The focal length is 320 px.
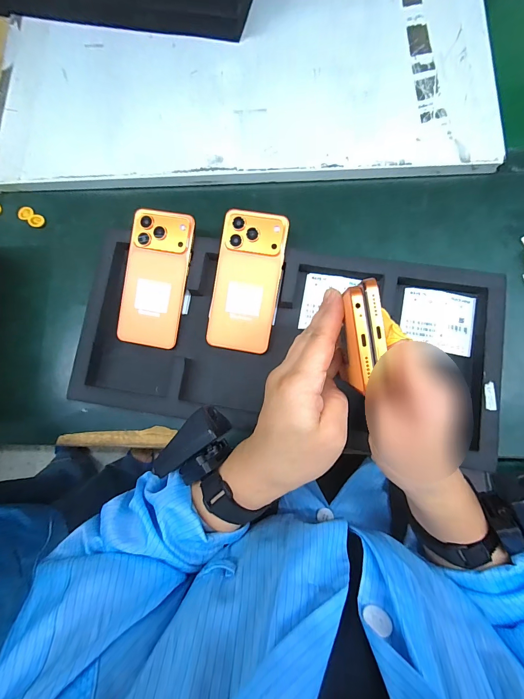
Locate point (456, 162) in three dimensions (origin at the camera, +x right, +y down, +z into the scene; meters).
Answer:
(0.242, -0.233, 0.400)

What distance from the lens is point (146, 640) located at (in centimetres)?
20.4

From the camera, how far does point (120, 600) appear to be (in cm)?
22.7

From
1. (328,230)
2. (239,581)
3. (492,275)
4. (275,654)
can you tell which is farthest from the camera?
(328,230)

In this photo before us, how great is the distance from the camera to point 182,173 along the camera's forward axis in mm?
428

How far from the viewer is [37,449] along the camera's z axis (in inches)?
45.25

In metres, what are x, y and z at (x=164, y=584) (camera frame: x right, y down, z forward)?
(-0.073, 0.174, 0.238)

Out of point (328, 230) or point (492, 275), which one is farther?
point (328, 230)

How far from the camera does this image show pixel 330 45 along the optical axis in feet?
1.470

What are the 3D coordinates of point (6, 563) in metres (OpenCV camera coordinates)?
(-0.367, 0.308, 0.460)

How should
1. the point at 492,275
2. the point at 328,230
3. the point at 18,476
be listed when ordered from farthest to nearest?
1. the point at 18,476
2. the point at 328,230
3. the point at 492,275

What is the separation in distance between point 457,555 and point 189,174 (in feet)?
1.650

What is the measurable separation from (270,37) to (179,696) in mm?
693

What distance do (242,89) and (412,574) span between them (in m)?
0.593

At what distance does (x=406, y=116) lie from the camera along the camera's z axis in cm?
41.9

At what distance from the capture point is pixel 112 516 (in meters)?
0.286

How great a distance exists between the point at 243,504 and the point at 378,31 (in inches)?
24.51

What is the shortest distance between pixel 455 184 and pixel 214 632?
0.526 meters

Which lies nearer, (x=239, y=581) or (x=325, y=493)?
(x=239, y=581)

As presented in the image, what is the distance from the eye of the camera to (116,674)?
18.5cm

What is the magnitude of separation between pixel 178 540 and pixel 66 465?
3.230ft

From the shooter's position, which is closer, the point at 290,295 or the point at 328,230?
the point at 290,295

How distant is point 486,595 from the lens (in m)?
0.251
